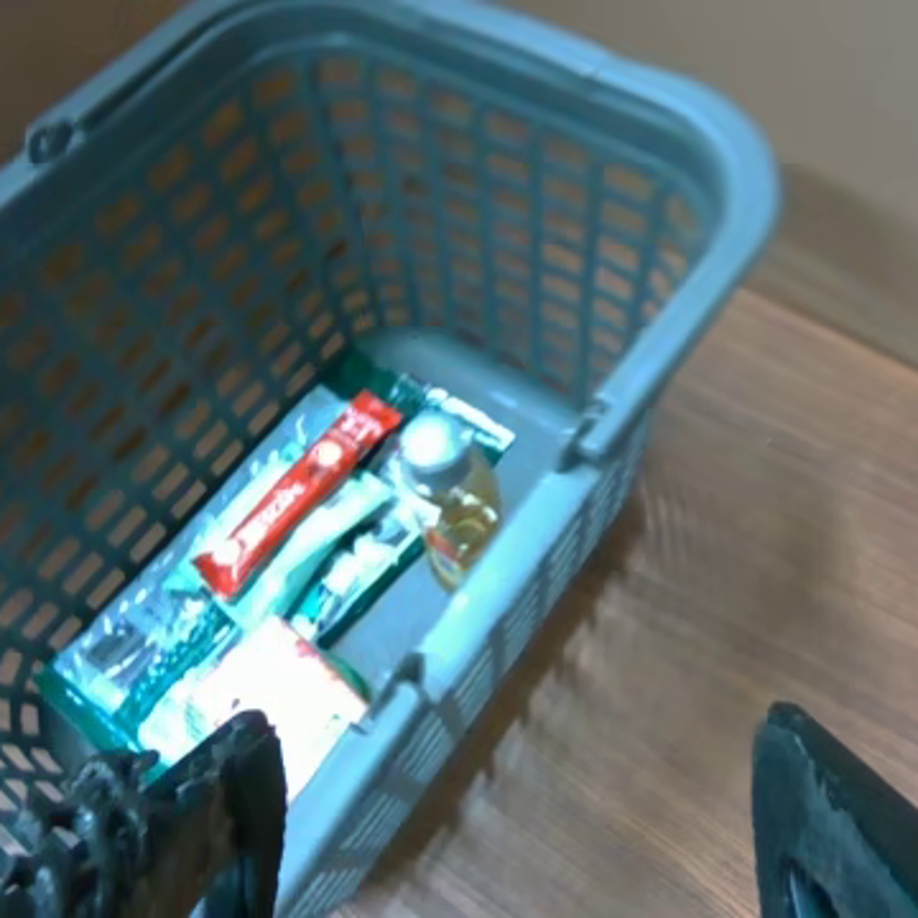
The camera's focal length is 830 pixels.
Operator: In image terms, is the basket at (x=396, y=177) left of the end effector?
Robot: Yep
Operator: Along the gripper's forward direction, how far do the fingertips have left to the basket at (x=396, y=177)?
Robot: Roughly 41.7 cm.
